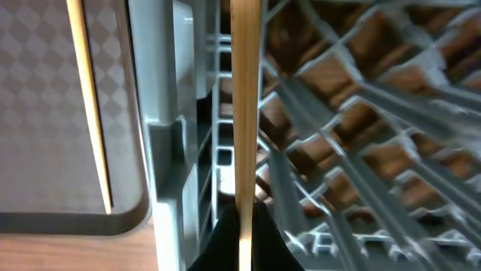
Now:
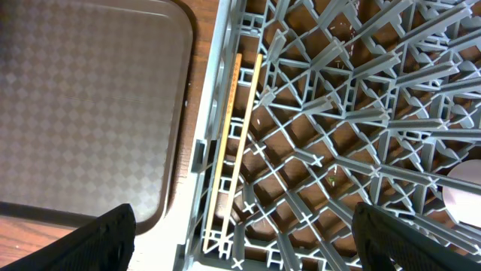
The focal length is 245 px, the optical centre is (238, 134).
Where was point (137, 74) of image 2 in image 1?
out of view
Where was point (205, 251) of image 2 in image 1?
hidden
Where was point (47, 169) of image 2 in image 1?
out of view
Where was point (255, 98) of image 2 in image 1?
out of view
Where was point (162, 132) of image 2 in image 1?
[113, 80]
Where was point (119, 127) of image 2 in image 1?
[38, 83]
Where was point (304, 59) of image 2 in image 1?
out of view
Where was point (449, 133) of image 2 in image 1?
out of view
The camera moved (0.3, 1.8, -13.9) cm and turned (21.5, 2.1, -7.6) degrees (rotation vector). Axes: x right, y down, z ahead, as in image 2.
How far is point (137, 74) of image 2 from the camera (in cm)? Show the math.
Match in image 1: out of view, so can't triangulate
Depth by eye: about 31.3 cm
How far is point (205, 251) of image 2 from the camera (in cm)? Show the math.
Match in image 1: hidden, so can't triangulate
Depth by eye: about 29.9 cm
